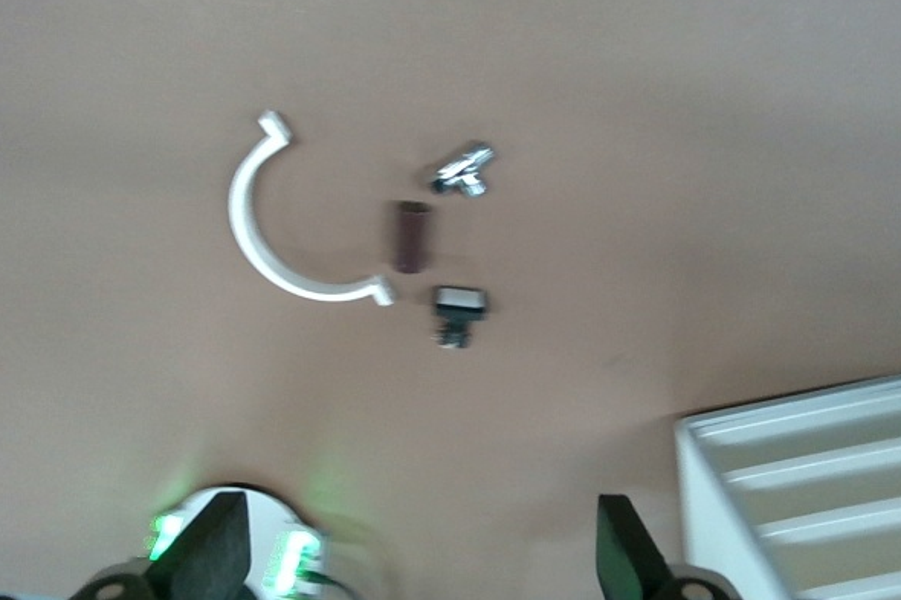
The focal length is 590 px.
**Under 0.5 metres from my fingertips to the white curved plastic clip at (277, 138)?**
Yes.

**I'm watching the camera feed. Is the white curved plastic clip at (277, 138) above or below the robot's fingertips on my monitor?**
Above.

